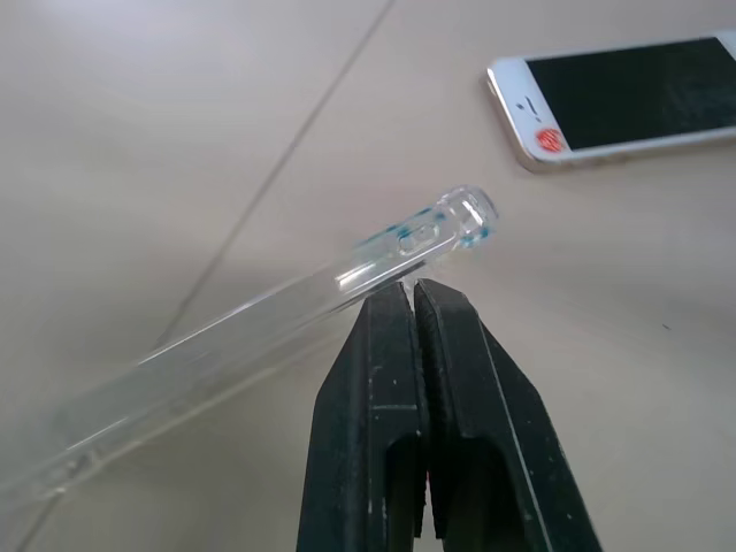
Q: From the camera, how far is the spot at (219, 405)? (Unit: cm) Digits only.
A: 11.6
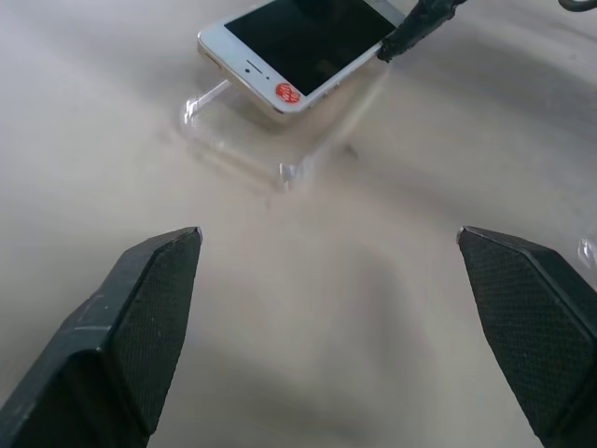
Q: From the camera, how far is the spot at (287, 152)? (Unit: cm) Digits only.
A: 15.6
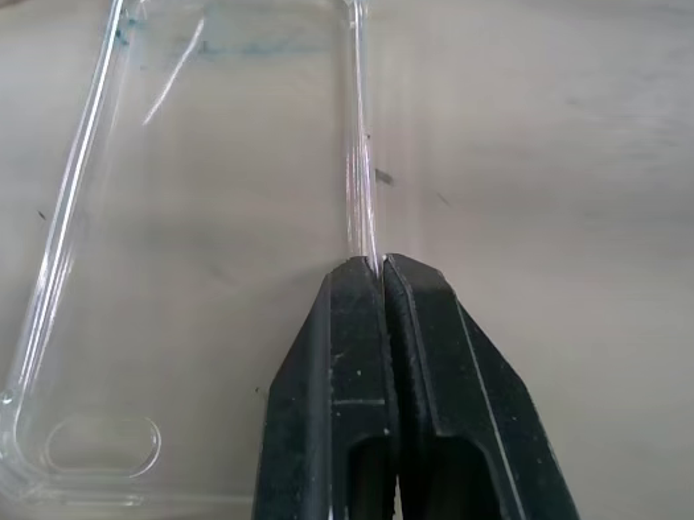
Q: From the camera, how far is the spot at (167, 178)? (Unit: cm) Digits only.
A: 11.0
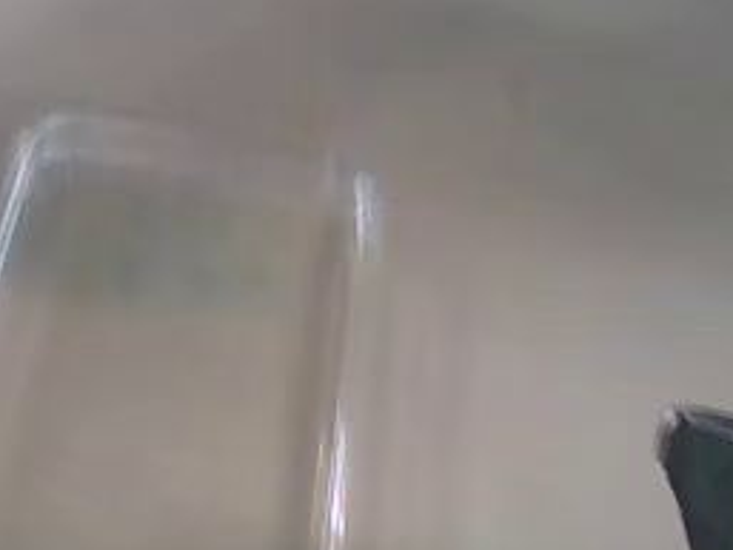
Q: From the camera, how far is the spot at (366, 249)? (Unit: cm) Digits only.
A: 17.5
